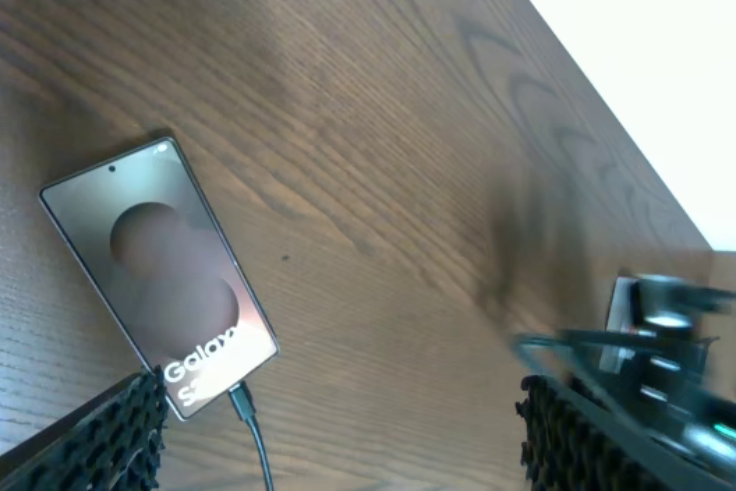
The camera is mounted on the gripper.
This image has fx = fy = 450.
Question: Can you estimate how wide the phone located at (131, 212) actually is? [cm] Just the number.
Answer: 8

